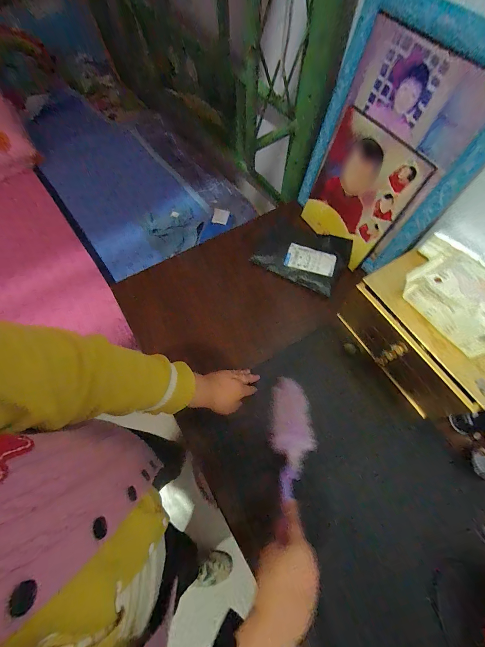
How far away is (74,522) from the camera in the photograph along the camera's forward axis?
222 millimetres

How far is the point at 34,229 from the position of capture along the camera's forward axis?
1.286 m

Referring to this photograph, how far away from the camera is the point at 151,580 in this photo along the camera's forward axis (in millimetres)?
350

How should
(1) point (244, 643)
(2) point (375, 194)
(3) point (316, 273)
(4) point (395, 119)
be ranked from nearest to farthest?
(1) point (244, 643)
(4) point (395, 119)
(2) point (375, 194)
(3) point (316, 273)

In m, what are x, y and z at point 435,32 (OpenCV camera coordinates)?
(0.315, -0.475, 0.444)

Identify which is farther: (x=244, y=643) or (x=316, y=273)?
(x=316, y=273)

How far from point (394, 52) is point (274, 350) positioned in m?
0.678

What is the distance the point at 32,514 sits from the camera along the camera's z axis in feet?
0.637

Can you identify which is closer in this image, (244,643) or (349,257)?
(244,643)

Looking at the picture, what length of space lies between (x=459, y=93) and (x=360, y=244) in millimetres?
314

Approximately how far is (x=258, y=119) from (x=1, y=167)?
1186 millimetres

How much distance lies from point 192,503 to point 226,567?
0.265 m

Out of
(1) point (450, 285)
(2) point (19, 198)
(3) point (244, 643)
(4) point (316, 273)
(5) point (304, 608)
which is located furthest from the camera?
(2) point (19, 198)

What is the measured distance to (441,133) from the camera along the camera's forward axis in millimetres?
496

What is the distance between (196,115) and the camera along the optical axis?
2.821ft

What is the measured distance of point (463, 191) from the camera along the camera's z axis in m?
0.539

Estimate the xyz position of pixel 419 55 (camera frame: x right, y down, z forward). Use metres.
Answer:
(0.311, -0.471, 0.478)

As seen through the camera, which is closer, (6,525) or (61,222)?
(6,525)

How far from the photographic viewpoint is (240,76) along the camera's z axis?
70.3cm

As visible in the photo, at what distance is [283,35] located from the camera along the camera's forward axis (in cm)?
53.0

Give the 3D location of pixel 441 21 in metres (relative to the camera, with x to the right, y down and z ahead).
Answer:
(0.314, -0.477, 0.430)

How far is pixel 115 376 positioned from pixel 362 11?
0.789 m

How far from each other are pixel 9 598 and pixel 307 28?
2.997 ft
